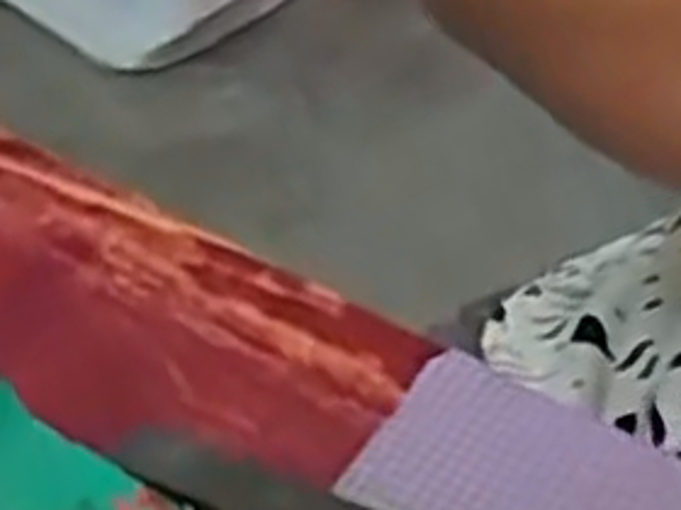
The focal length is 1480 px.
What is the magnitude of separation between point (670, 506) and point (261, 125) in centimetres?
115.2

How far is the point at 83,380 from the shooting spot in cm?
37.1

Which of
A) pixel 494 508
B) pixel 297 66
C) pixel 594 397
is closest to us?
pixel 494 508

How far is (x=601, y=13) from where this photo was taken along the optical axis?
0.268m

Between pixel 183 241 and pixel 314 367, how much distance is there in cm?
5.5

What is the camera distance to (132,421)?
0.361 meters

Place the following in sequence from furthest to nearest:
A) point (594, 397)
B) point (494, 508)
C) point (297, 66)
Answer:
1. point (297, 66)
2. point (594, 397)
3. point (494, 508)

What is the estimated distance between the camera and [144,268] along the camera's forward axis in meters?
0.396

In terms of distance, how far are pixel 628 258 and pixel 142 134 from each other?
3.318ft

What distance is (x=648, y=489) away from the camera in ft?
1.112

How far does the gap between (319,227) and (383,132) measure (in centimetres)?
13.9

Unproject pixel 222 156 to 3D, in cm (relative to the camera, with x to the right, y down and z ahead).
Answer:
(-11.5, -9.6, 143.7)

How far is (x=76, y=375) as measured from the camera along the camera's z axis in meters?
0.373

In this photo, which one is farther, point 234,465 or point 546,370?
point 546,370

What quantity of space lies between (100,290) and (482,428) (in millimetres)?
110

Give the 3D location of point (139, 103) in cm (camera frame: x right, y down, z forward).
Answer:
(-20.1, -15.2, 147.0)

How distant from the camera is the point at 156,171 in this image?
1427 millimetres

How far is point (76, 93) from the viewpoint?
1486 mm

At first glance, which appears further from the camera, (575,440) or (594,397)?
(594,397)

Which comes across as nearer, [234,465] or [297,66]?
[234,465]

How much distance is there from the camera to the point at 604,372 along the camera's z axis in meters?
0.461

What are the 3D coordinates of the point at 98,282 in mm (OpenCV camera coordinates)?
(-65, 7, 393)

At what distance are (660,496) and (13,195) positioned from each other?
0.194 meters
